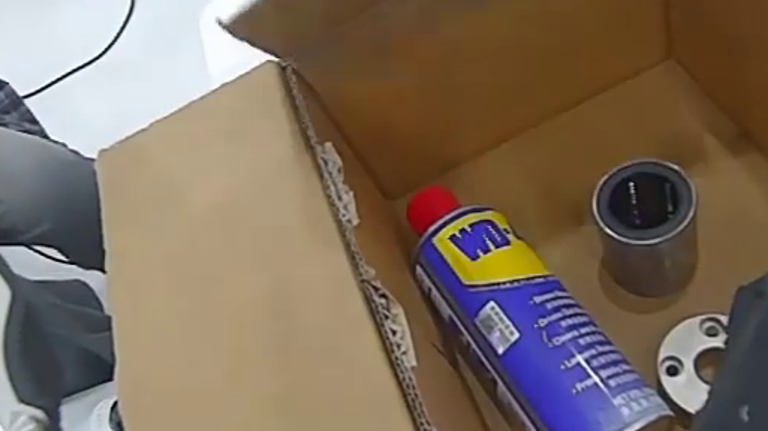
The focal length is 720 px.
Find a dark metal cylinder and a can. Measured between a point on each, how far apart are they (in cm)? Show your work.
Dark metal cylinder: at (645, 202), depth: about 38.8 cm
Can: at (572, 395), depth: about 33.6 cm
Gap in the image plane: about 10.7 cm
Depth gap = 38.8 - 33.6 = 5.2 cm
Distance = sqrt(gap in the image plane^2 + depth gap^2) = sqrt(10.7^2 + 5.2^2) = 11.9 cm
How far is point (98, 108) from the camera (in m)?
1.62
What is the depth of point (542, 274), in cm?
38.4
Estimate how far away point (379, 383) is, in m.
0.28
